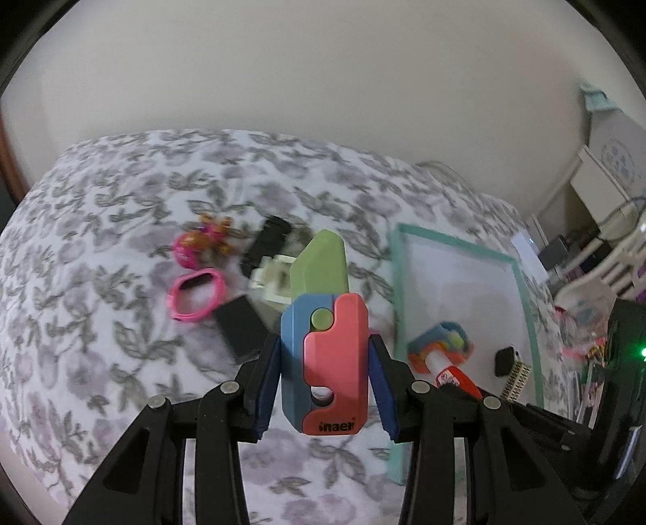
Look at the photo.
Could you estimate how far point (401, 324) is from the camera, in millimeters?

233 millimeters

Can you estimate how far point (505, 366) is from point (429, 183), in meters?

0.346 meters

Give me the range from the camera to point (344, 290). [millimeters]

119 millimeters

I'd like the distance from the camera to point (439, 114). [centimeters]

36.9 centimeters

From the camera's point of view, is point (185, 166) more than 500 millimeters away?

No

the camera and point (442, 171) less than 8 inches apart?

No

